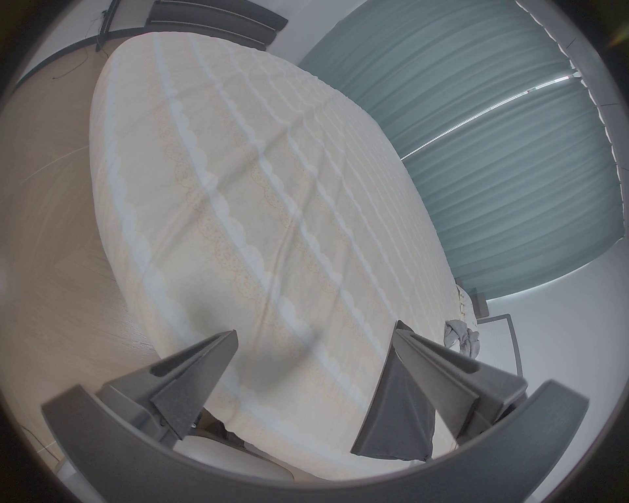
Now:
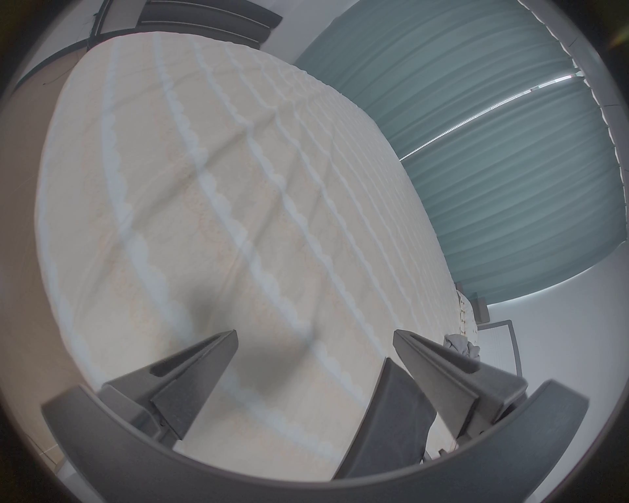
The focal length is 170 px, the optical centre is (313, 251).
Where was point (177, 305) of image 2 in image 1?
[252, 248]
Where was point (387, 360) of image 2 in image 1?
[398, 322]
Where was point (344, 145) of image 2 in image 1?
[354, 145]
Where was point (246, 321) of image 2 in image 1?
[300, 266]
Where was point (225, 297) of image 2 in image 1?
[285, 247]
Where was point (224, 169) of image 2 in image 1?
[275, 157]
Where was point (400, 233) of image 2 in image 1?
[403, 223]
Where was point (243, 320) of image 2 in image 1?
[298, 265]
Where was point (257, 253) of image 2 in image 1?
[304, 219]
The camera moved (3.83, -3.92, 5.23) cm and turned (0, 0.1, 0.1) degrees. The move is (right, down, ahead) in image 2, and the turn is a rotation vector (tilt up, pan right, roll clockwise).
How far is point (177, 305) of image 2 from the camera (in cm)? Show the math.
Same point in image 1: (252, 248)
Lens distortion: too large to triangulate
Depth by eye ≈ 9.3 cm
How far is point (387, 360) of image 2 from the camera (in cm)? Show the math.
Same point in image 1: (398, 322)
Lens distortion: too large to triangulate
Depth by eye ≈ 22.2 cm
